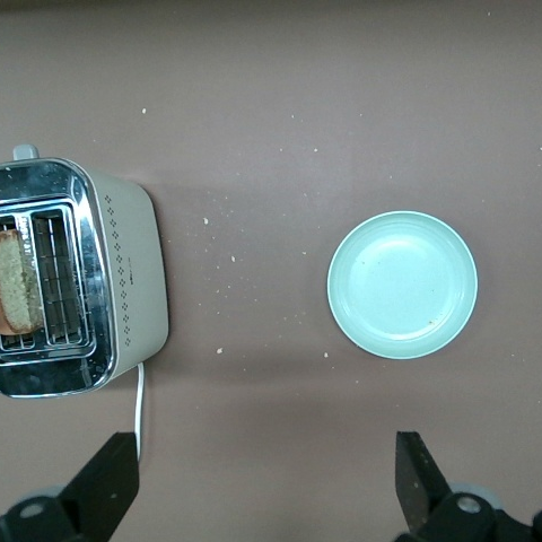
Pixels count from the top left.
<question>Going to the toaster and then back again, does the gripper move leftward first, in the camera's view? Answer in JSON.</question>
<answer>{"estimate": "yes"}</answer>
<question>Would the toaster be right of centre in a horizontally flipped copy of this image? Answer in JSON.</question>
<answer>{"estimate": "yes"}</answer>
